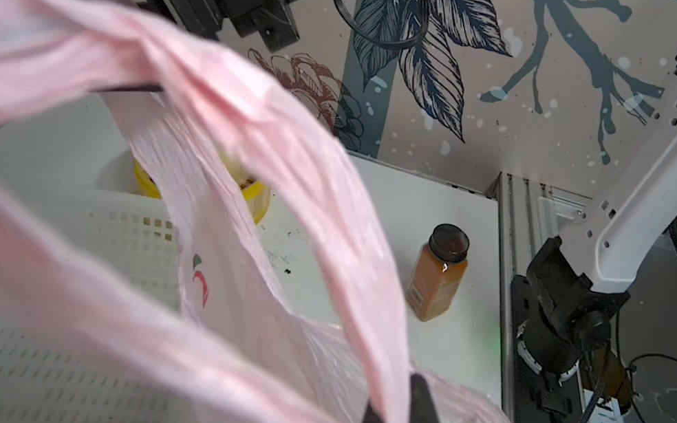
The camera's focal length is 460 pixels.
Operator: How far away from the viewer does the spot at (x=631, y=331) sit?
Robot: 58.4 centimeters
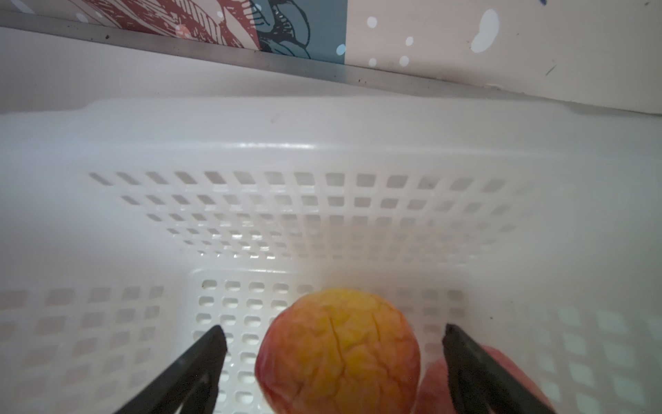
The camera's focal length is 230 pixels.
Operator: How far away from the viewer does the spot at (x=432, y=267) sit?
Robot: 14.0 centimeters
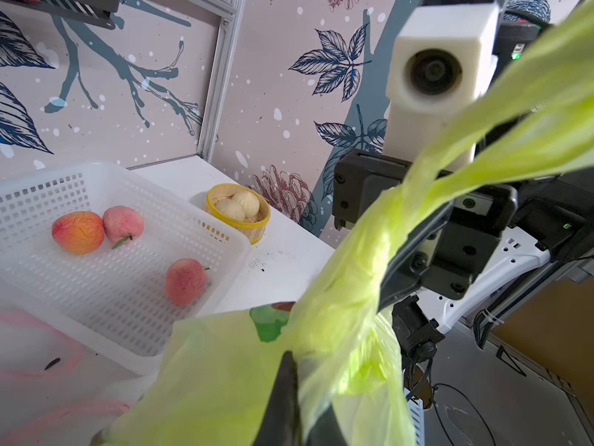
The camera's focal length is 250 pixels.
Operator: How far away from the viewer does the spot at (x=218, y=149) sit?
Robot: 91.4 centimeters
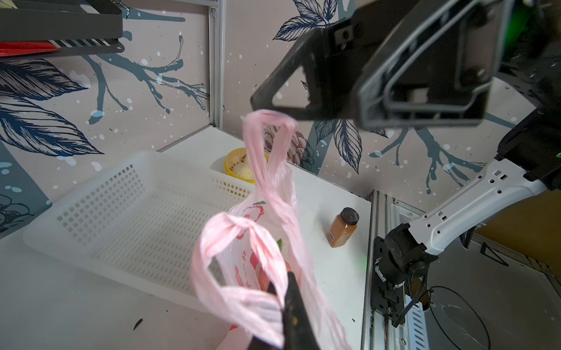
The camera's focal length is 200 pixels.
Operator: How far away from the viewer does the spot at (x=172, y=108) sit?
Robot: 70.9 centimeters
